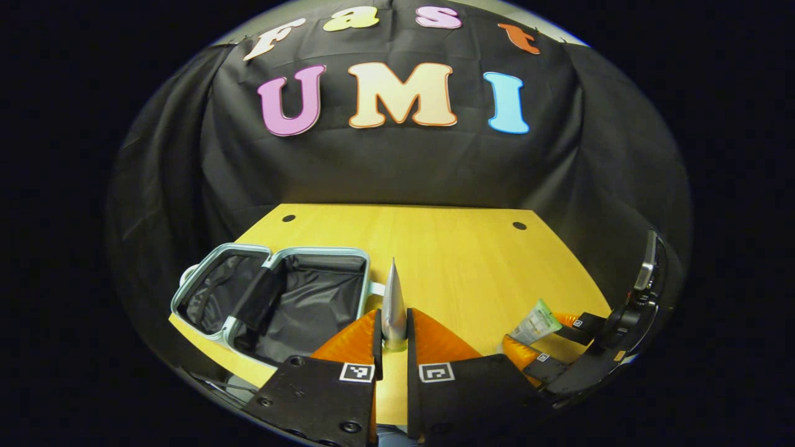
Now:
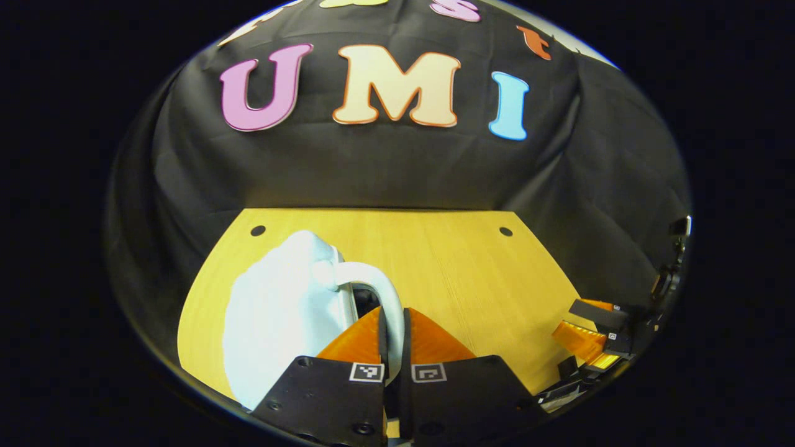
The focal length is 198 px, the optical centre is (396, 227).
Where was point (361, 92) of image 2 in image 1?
[369, 101]
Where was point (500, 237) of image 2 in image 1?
[513, 231]
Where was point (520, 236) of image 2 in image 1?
[534, 230]
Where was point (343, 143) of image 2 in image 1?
[360, 144]
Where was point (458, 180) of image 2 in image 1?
[467, 175]
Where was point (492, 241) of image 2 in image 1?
[504, 234]
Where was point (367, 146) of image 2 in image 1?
[380, 147]
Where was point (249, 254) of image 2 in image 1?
[276, 234]
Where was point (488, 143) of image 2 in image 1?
[490, 139]
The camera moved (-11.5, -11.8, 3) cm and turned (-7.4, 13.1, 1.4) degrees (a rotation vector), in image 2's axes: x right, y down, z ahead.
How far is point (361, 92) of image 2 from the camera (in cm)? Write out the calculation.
In image 1: (369, 101)
Lens distortion: too large to triangulate
Depth ≈ 39.6 cm
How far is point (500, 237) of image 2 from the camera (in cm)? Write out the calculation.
In image 1: (513, 231)
Lens distortion: too large to triangulate
Depth ≈ 61.9 cm
